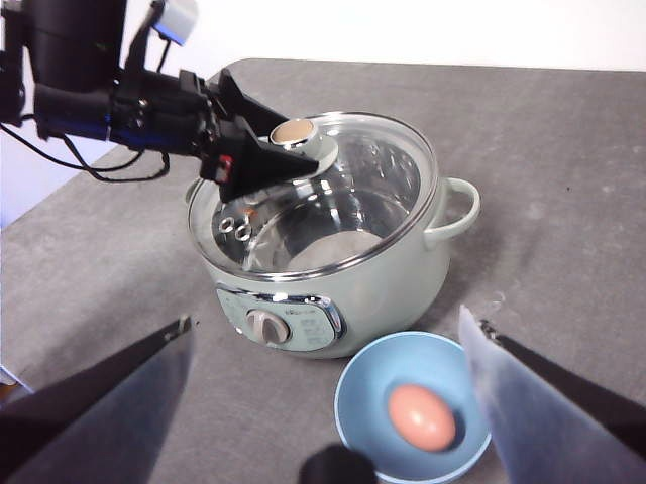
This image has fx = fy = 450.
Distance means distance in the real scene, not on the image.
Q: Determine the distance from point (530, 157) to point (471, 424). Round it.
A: ~15 in
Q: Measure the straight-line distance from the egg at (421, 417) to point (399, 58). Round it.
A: ~28 in
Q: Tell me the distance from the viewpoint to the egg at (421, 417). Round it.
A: ~14 in
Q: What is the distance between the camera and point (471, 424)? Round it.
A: ~14 in
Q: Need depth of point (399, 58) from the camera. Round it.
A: ~35 in
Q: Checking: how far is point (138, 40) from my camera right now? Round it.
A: ~13 in
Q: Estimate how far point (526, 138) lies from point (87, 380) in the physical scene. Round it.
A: ~25 in
